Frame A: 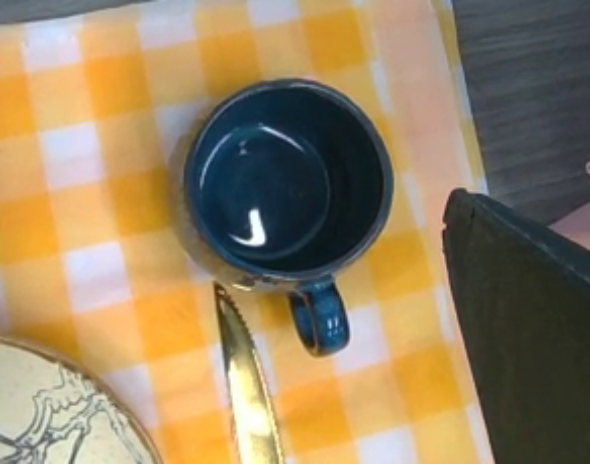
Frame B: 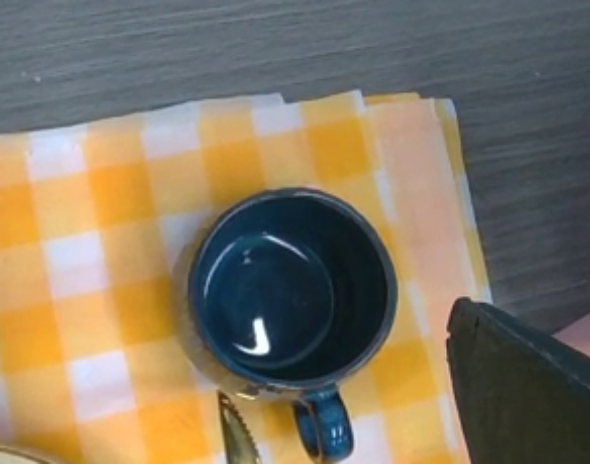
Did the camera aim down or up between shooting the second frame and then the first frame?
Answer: down
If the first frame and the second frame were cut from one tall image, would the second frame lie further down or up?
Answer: up
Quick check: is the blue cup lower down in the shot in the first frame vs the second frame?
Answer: no
